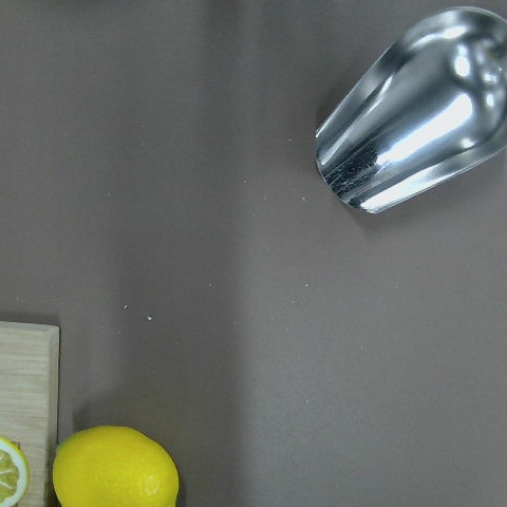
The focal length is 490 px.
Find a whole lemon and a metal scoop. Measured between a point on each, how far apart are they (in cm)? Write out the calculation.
Whole lemon: at (115, 470), depth ≈ 31.8 cm
Metal scoop: at (428, 110), depth ≈ 32.2 cm
Gap across the image ≈ 31.2 cm
Depth gap = 32.2 - 31.8 = 0.4 cm
Total distance = √(gap across the image² + depth gap²) = √(31.2² + 0.4²) = 31.2 cm
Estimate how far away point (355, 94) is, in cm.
32.5
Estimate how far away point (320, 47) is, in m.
0.35
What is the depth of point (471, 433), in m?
0.36
